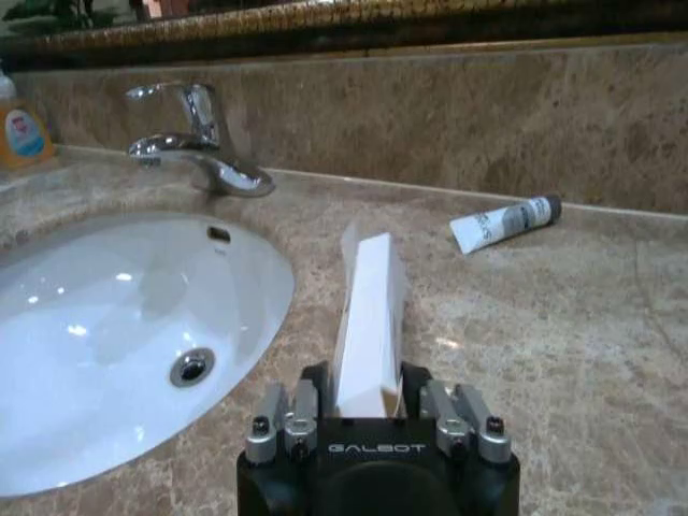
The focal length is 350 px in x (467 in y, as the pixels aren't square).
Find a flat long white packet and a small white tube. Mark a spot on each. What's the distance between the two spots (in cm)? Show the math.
Flat long white packet: at (367, 306), depth ≈ 23.5 cm
Small white tube: at (503, 225), depth ≈ 34.9 cm
Difference in the image plane ≈ 15.2 cm
Depth difference = 34.9 − 23.5 = 11.4 cm
Straight-line distance = √(difference in the image plane² + depth difference²) = √(15.2² + 11.4²) = 19.0 cm
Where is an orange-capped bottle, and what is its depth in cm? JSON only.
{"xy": [19, 132], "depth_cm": 72.2}
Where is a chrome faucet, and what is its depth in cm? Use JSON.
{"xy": [202, 149], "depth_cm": 46.8}
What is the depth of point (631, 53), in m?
0.325
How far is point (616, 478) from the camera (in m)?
0.177
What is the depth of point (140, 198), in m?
0.542
